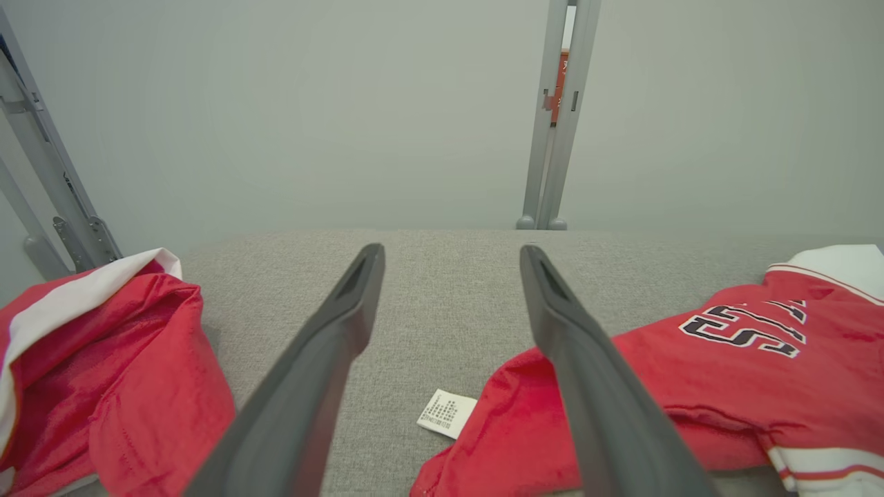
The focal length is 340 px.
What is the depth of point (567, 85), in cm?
60.9
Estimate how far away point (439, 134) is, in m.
0.66
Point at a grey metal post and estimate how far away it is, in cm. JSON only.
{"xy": [550, 40], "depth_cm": 57.9}
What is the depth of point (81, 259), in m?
0.78
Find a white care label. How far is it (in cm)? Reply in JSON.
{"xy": [446, 413], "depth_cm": 20.9}
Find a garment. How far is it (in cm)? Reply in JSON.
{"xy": [756, 366], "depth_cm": 20.0}
